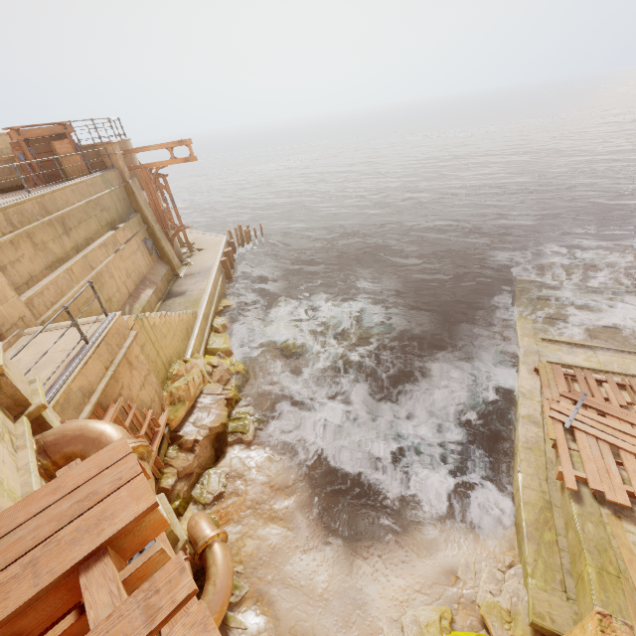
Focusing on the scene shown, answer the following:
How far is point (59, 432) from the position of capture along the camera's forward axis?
3.90 metres

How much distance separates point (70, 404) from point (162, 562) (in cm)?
574

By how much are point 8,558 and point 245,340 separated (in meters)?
14.5

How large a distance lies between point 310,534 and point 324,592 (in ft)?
4.18

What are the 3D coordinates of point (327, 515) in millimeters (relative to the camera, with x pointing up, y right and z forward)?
(-5152, 247, 8305)

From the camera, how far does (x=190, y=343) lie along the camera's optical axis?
12.5 m

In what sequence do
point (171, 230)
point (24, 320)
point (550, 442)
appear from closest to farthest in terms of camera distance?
point (24, 320)
point (550, 442)
point (171, 230)

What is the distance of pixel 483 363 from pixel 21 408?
13455mm

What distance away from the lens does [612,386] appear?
9531mm

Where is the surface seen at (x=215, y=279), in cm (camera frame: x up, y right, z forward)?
(216, -582, 1798)

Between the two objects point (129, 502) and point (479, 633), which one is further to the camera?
point (479, 633)

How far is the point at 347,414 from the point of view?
36.7 feet

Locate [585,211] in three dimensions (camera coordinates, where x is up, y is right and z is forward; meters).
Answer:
(8.53, 21.38, 25.39)

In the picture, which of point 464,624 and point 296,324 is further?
point 296,324

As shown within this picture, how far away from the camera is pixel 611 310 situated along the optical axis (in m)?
13.4

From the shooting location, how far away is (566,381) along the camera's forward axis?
401 inches

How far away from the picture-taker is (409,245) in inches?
949

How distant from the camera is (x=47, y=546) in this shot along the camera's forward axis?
4.93 ft

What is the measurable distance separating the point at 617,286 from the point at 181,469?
19618 millimetres

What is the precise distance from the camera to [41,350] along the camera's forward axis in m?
6.96

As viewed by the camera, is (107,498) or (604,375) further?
(604,375)

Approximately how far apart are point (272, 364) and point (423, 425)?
21.0 feet

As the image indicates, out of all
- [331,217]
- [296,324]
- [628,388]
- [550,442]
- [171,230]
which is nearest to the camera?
[550,442]
